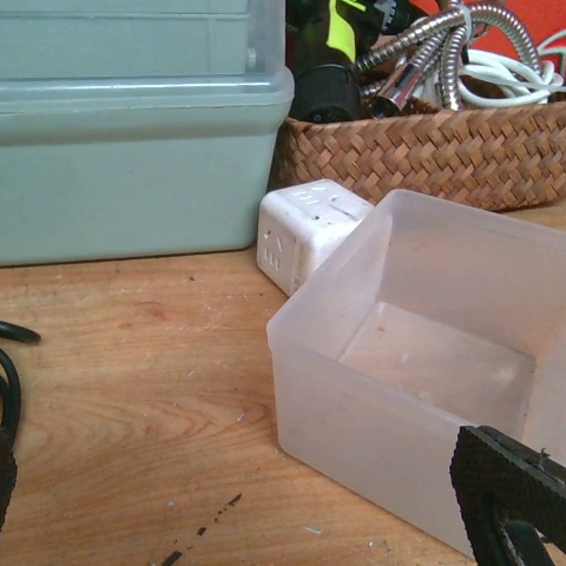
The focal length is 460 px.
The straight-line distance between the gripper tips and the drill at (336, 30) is 0.330m.
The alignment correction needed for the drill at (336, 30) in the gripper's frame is 0.074m right and 0.098m up.
